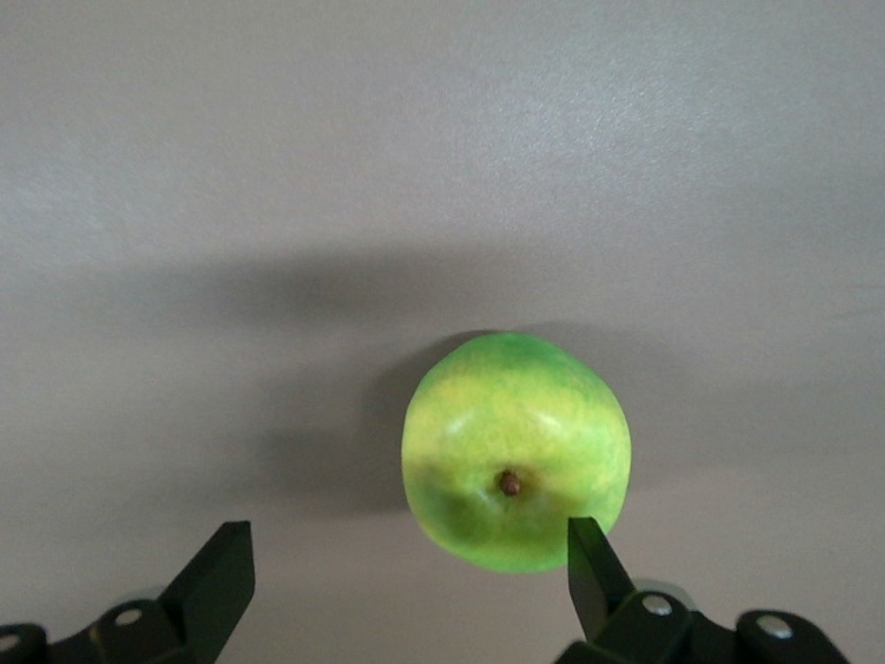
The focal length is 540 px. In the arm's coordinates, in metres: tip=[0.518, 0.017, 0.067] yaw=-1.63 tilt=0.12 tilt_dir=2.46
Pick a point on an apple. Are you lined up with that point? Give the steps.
Apple: pixel (517, 435)
Spot straight below the gripper: (415, 507)
Offset right in the picture ≈ 0.032 m
Offset up in the picture ≈ 0.029 m
Picture right, in the arm's axes = (cos(yaw), sin(yaw)) = (cos(-1.63), sin(-1.63)) = (-0.059, -0.998)
Picture up, in the arm's axes = (-sin(yaw), cos(yaw)) = (0.998, -0.059)
Move = offset right × picture right + offset up × picture up = 0.032 × (-0.059, -0.998) + 0.029 × (0.998, -0.059) = (0.027, -0.034) m
Target = tip + move = (0.518, 0.017) + (0.027, -0.034) = (0.545, -0.017) m
Distance to move = √(0.027² + (-0.034)²) = 0.043 m
Lined up (within 0.02 m)? 0.043 ≥ 0.02, so no
